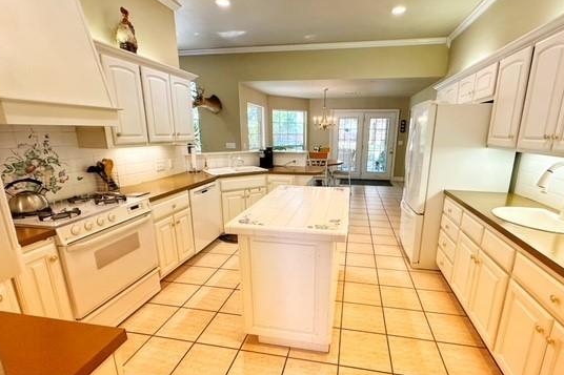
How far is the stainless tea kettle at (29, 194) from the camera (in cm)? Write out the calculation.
Edges: (8, 201), (46, 191)
Physical span ≈ 25.7 cm
Apparent span = √((46 − 8)² + (201 − 191)²) = 39 px
Focal length ≈ 270 px
Depth = focal length × physical span ÷ apparent span = 270 × 25.7 ÷ 39 = 177.9 cm
